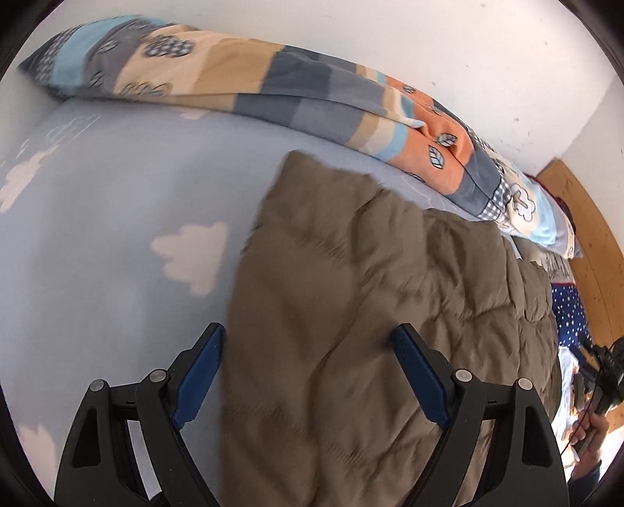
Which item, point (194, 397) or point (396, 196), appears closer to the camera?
point (194, 397)

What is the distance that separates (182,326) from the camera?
170 mm

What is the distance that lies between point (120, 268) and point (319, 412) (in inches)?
8.04

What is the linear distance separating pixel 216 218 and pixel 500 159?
794mm

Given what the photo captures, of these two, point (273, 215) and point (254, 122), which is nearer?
point (273, 215)

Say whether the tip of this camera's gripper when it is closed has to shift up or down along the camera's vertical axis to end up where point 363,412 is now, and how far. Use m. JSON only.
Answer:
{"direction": "down", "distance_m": 0.036}

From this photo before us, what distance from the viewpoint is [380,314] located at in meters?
0.121

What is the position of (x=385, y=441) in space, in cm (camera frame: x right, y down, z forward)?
(3.6, 8.9, 9.0)

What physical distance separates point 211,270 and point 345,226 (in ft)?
0.438

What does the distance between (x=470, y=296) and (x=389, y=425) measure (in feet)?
0.412

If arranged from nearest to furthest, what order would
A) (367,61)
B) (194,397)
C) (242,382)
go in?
(194,397) → (242,382) → (367,61)

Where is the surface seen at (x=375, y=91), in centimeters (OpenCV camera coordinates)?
(12.5, -33.1, 37.0)

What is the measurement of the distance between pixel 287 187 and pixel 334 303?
0.071m

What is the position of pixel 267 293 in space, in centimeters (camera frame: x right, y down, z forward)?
(-2.1, 1.5, 11.2)

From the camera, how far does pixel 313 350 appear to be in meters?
0.104

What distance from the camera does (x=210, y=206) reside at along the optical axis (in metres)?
0.244

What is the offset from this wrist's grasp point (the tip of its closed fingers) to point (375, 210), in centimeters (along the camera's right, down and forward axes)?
(4.0, -6.7, 1.4)

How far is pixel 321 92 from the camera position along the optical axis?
336 mm

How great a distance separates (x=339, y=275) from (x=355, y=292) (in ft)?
0.039

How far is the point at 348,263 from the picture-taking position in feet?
0.430

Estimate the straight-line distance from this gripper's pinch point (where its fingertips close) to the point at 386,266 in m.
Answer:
0.055

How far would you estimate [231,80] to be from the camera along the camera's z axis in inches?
11.98

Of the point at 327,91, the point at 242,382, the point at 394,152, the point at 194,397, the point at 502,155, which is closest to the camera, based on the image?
the point at 194,397

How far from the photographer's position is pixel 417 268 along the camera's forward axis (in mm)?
147

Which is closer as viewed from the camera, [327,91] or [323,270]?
[323,270]

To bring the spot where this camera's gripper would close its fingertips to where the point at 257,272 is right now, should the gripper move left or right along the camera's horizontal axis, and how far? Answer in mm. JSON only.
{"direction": "left", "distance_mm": 27}

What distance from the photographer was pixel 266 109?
349 millimetres
